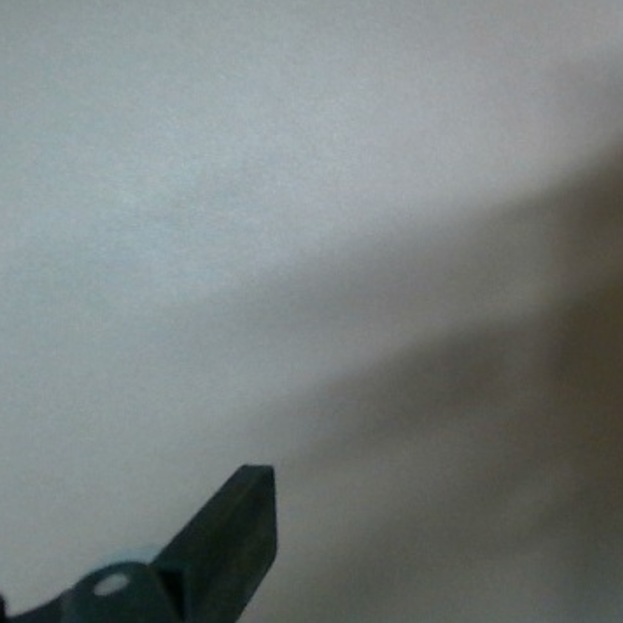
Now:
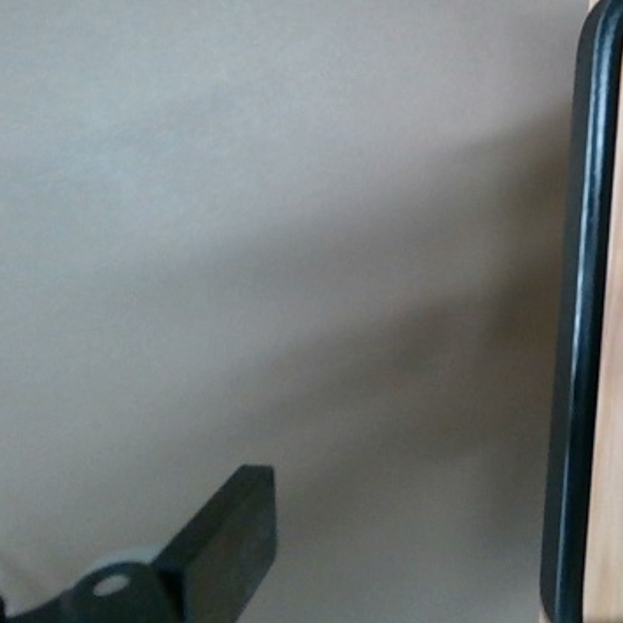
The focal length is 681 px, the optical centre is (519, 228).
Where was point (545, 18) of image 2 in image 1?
[590, 54]
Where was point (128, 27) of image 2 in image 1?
[154, 97]
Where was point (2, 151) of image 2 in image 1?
[32, 235]
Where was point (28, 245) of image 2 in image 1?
[61, 332]
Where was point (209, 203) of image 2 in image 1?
[243, 276]
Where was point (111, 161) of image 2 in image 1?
[141, 239]
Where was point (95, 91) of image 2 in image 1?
[123, 167]
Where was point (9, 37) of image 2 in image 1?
[36, 118]
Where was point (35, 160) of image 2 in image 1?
[65, 242]
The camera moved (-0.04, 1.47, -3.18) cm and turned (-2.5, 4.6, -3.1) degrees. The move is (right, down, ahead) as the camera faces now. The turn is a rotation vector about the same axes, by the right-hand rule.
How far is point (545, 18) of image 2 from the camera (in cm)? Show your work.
Same point in image 1: (590, 54)
Lens distortion: small
With the camera's turn undone = (590, 54) rotated by (2.5, -4.6, 3.1) degrees = (546, 26)
Shift in y = 26 - 18 = 8 px, too small to triangulate
Depth by eye ~ 41.0 cm
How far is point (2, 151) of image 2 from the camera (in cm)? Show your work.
Same point in image 1: (32, 235)
Lens distortion: small
With the camera's turn undone = (32, 235) rotated by (2.5, -4.6, 3.1) degrees = (-55, 175)
Shift in x = -55 - 2 = -57 px
Pixels from centre = -55 - 519 = -574 px
Depth = (focal length * move right - pixels from centre * move ahead) / shift = (681 * (-0.04) - (-574) * (-3.18)) / (-57) = (-27.24 - 1825.32) / (-57) = -1852.56 / (-57) = 32.5 cm
